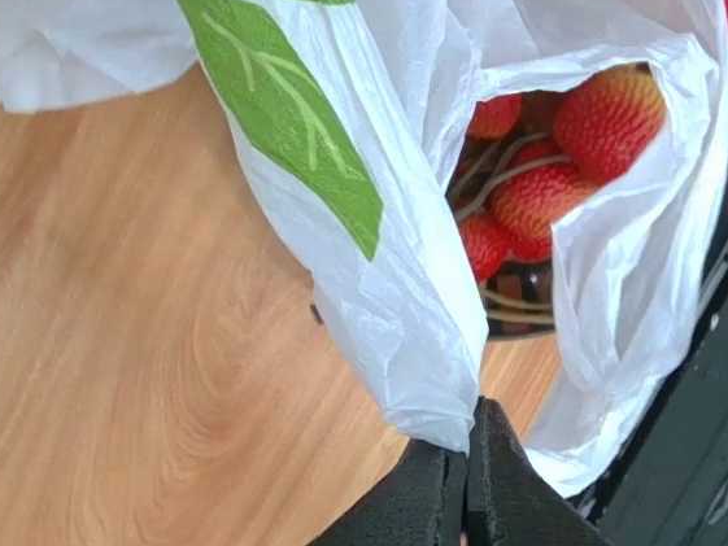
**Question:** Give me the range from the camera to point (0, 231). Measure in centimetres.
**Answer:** 31.4 centimetres

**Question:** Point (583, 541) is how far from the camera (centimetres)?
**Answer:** 8.5 centimetres

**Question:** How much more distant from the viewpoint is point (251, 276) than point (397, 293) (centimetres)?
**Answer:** 21.6 centimetres

